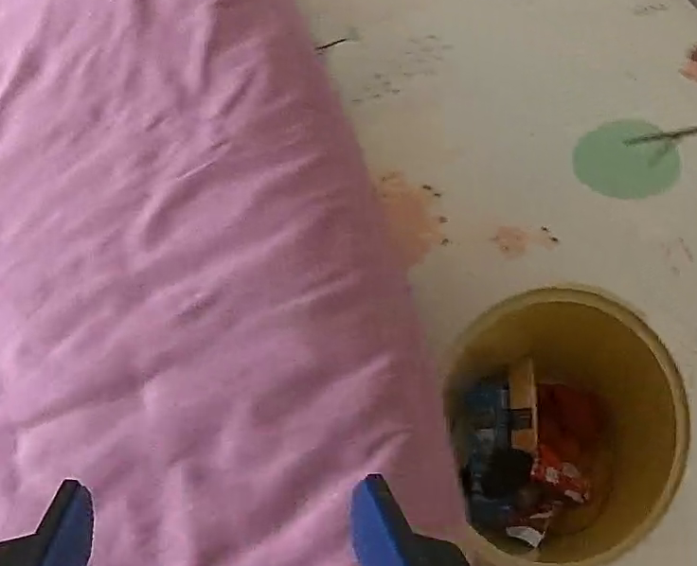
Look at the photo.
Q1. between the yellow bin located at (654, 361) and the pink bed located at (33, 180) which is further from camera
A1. The yellow bin.

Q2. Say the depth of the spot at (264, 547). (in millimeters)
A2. 291 millimeters.

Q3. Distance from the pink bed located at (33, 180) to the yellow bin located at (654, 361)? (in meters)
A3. 0.612 meters.

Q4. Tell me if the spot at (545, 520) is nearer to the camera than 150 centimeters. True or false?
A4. True.

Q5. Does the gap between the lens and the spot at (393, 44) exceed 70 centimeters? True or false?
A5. True.

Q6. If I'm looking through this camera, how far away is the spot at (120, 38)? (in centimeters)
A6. 47.2 centimeters.

